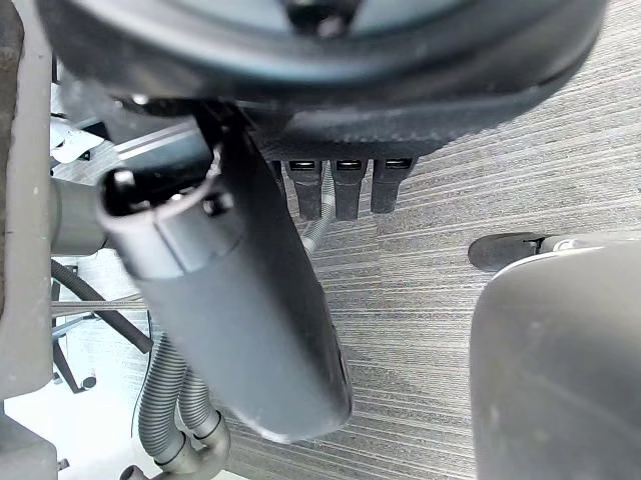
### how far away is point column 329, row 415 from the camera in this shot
approximately 81 mm

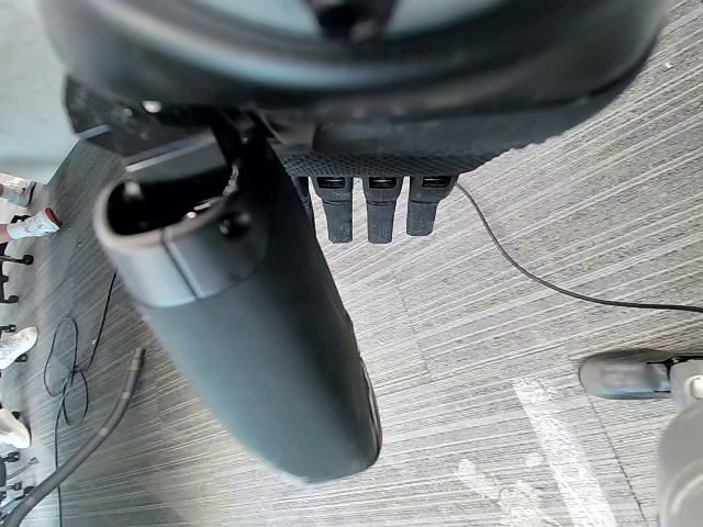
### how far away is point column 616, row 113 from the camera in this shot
approximately 534 mm

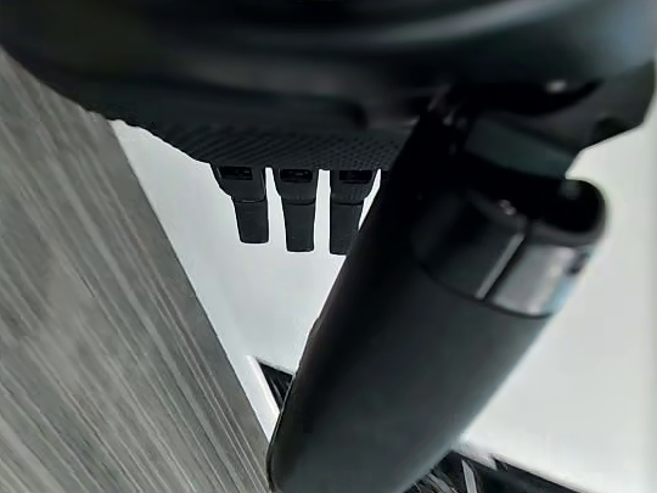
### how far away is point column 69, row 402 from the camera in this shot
approximately 576 mm

